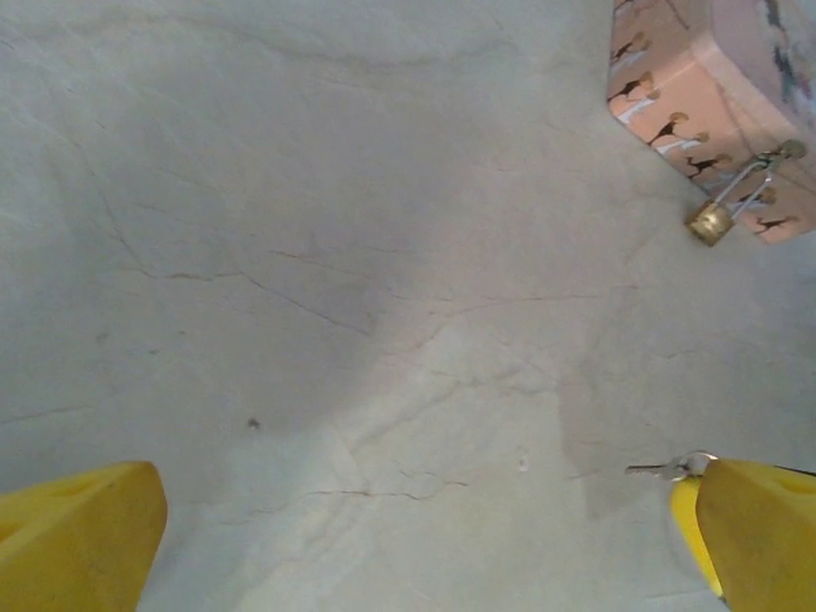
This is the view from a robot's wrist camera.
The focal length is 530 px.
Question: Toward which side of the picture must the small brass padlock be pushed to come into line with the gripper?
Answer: left

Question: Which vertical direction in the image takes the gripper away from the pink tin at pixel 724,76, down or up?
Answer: down

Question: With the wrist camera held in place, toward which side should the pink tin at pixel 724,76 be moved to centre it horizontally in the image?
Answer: left

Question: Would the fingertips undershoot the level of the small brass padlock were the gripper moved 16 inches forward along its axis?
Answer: No.

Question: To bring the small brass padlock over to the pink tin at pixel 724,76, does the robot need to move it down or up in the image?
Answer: up

